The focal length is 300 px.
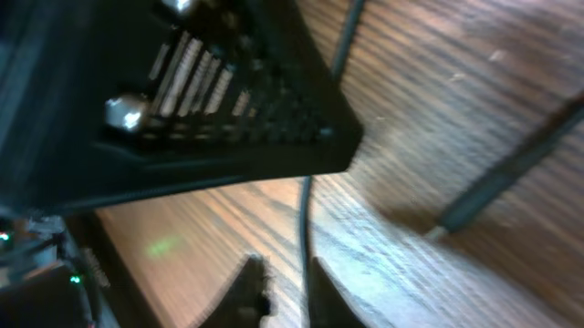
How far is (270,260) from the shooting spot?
15.4 centimetres

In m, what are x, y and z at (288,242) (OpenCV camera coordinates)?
(0.000, 0.039, 0.144)

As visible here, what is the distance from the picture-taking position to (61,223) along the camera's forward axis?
29.6 cm

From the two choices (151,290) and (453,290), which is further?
(151,290)

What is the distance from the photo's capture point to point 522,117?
8.2 cm

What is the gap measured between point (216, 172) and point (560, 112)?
0.293 ft

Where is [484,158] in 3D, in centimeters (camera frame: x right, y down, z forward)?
(5.9, -0.1, 8.9)

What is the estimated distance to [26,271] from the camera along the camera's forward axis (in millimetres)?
286

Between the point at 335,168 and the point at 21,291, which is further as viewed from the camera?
the point at 21,291

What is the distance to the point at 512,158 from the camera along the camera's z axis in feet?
0.28

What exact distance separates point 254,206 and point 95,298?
0.20 metres

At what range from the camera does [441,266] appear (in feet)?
0.33

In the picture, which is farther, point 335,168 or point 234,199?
point 234,199

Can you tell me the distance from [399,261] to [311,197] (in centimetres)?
4.4

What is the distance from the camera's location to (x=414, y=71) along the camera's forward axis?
0.319 ft

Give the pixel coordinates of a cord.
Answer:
(304, 214)

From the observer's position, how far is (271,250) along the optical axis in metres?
0.15

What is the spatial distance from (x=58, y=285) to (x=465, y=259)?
0.30m
